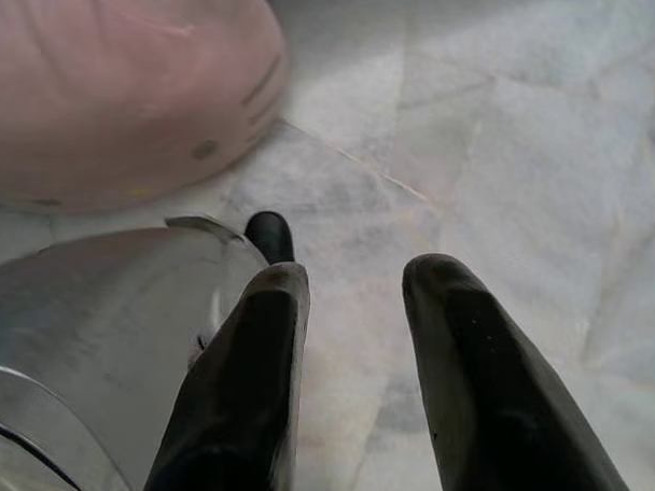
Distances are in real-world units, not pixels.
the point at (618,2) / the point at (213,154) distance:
61.0 cm.
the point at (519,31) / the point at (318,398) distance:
60.7 cm.
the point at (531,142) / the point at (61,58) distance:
58.1 cm.
